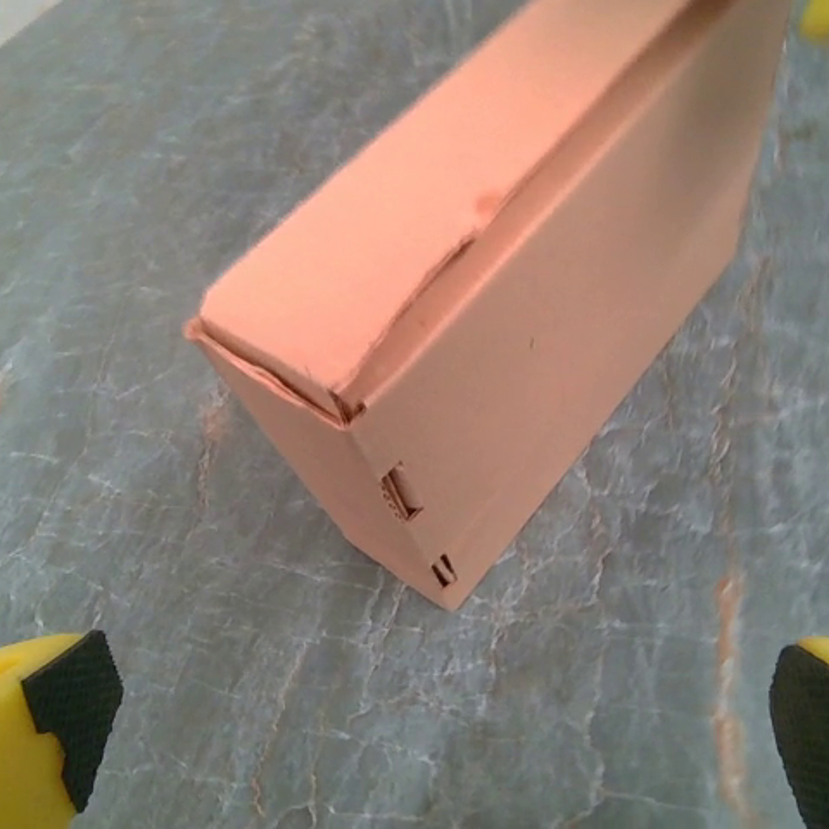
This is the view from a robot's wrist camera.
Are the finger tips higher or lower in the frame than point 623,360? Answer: In the frame, the finger tips appear lower than point 623,360.
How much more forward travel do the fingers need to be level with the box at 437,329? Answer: About 32 millimetres.
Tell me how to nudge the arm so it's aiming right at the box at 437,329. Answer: 1 millimetre to the left and 38 millimetres up.
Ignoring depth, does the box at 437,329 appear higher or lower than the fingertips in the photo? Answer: In the photo, the box at 437,329 appears higher than the fingertips.
